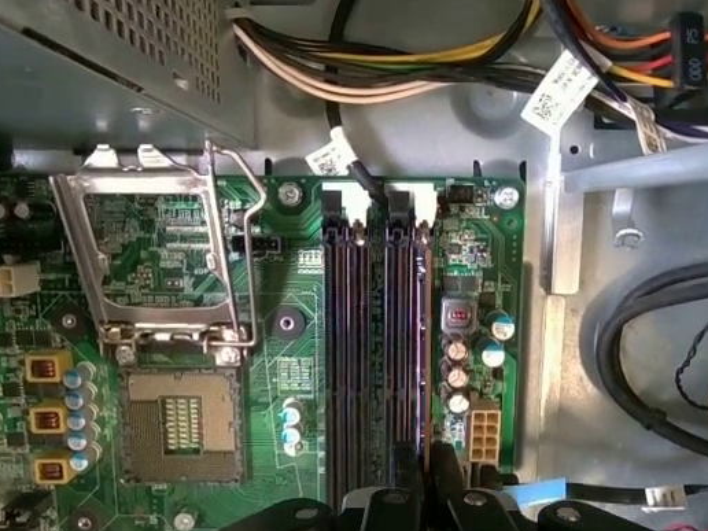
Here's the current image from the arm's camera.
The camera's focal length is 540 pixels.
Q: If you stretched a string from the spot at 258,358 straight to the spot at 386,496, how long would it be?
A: 3.3 inches.
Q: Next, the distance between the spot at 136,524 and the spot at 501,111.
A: 7.8 inches.
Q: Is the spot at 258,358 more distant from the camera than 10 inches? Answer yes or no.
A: No.
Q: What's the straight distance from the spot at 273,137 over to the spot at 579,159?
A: 4.1 inches.
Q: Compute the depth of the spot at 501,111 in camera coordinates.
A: 7.4 inches.
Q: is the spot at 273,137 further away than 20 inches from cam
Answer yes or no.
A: No.
